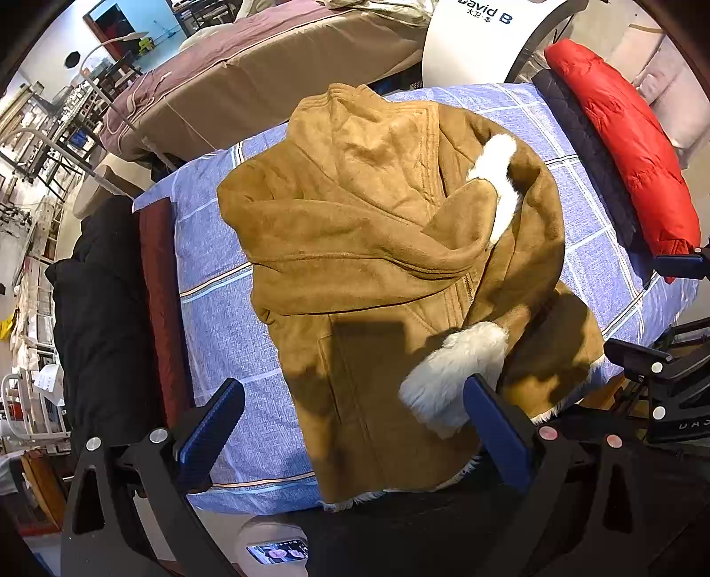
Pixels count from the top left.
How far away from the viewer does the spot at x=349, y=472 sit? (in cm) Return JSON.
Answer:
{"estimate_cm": 29.1}
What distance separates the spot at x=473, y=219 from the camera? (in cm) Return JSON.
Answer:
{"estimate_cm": 26.6}
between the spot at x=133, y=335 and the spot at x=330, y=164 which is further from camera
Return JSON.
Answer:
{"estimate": "spot at x=330, y=164"}
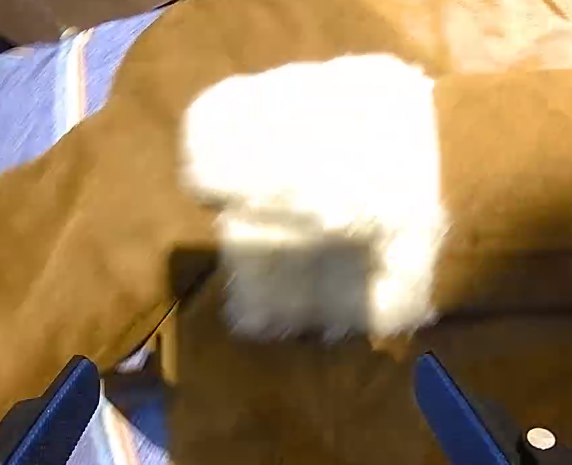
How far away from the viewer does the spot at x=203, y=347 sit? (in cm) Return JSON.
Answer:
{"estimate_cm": 21.1}
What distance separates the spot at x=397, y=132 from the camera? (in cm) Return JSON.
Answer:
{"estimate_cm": 21.0}
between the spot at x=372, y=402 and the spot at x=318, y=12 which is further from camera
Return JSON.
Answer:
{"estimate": "spot at x=318, y=12"}
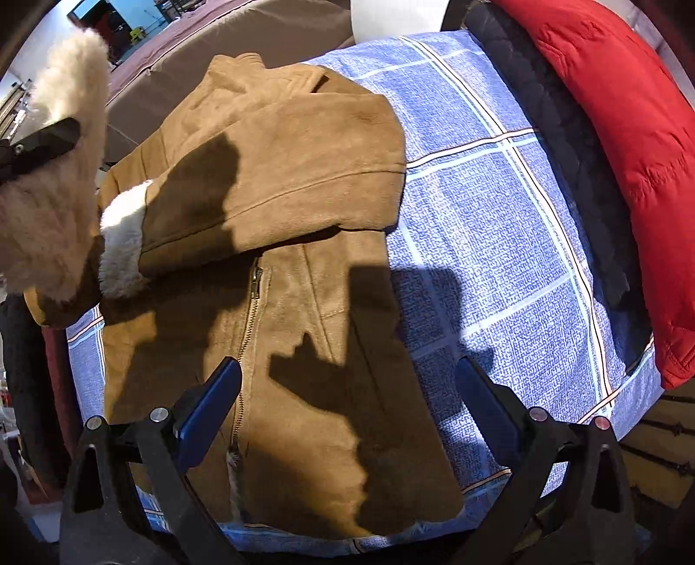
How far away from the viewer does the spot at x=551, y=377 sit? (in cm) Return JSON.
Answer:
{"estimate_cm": 18.0}
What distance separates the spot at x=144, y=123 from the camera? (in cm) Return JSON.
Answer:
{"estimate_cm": 72.3}
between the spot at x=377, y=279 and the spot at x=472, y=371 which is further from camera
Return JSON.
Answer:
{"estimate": "spot at x=377, y=279"}
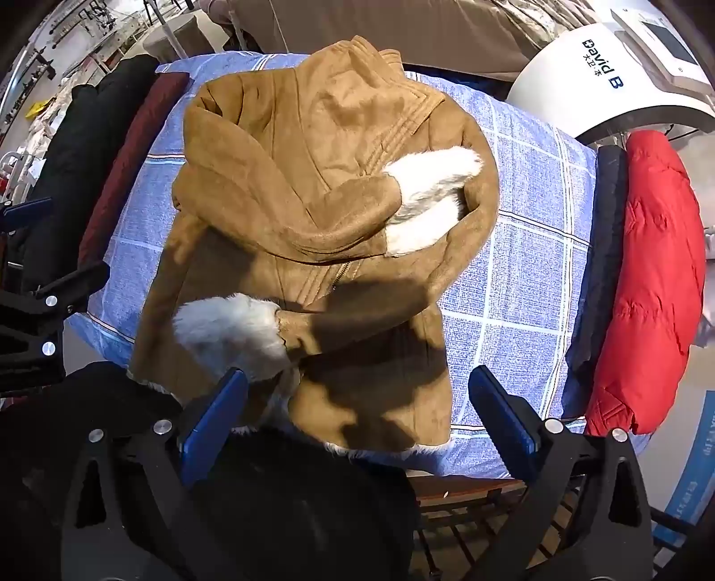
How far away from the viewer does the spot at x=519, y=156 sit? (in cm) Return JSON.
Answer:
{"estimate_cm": 37.4}
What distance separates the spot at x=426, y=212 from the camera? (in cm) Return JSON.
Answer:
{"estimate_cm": 29.5}
